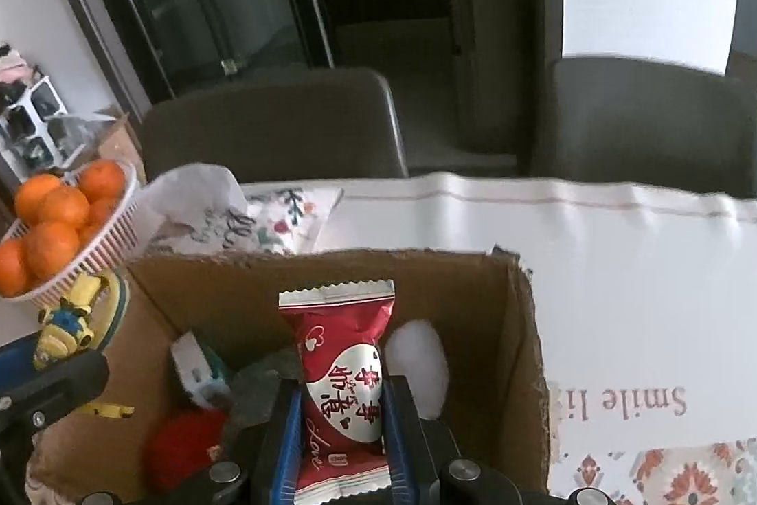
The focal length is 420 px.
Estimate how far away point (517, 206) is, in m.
0.410
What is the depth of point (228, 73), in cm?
139.3
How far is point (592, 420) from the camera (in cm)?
26.3
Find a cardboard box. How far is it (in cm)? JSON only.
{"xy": [477, 299], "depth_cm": 20.9}
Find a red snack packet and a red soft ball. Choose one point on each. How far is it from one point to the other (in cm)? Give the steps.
Red snack packet: at (340, 323), depth ≈ 12.0 cm
Red soft ball: at (183, 444), depth ≈ 23.9 cm
Offset in the image plane ≈ 13.4 cm
Depth offset = 23.9 - 12.0 = 11.9 cm
Straight-line distance = √(offset in the image plane² + depth offset²) = √(13.4² + 11.9²) = 17.9 cm
